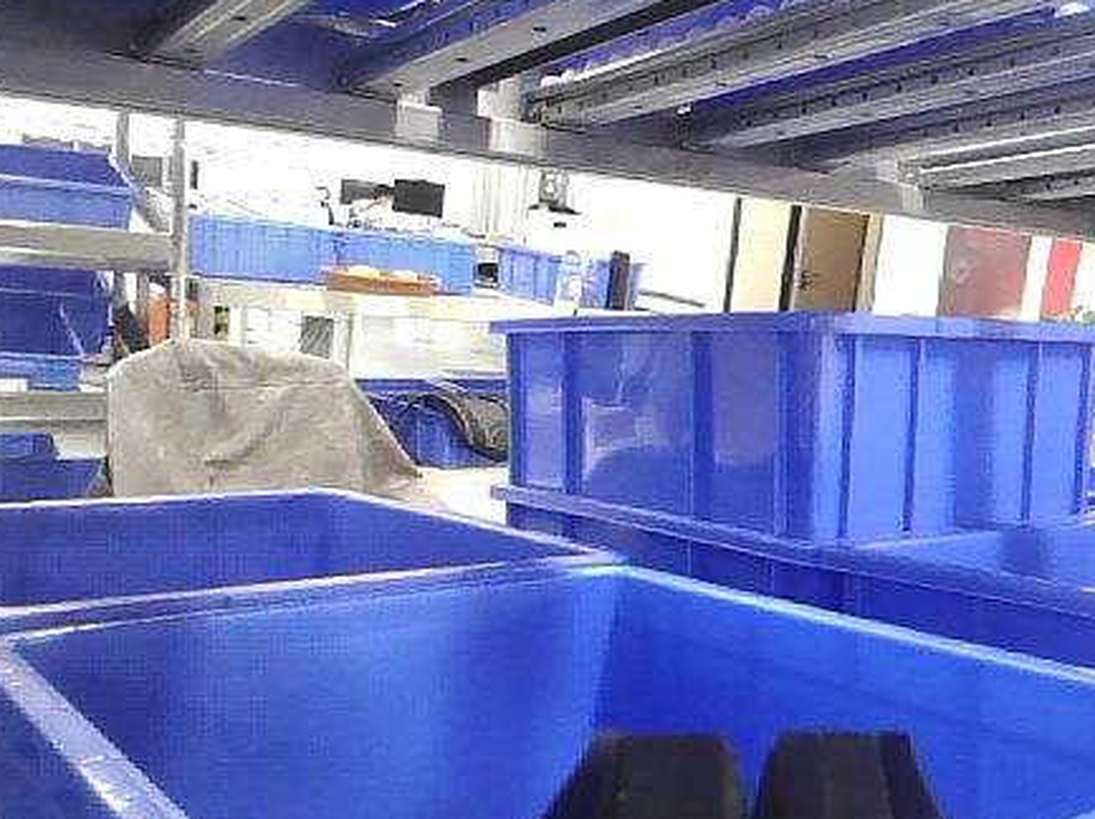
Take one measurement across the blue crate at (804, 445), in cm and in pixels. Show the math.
Real size ≈ 14.8 cm
Opposite edges: (804, 314), (804, 539)
Size in pixels = 539 - 314 = 225 px
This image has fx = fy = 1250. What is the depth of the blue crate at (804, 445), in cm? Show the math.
Distance from the camera = focal length · real size / size in pixels = 1250 · 14.8 / 225 = 82.2 cm
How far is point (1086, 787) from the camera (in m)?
0.45
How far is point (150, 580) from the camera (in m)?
1.07
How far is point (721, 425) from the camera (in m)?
0.88
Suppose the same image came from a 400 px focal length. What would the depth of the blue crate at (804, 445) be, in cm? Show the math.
Distance from the camera = focal length · real size / size in pixels = 400 · 14.8 / 225 = 26.3 cm
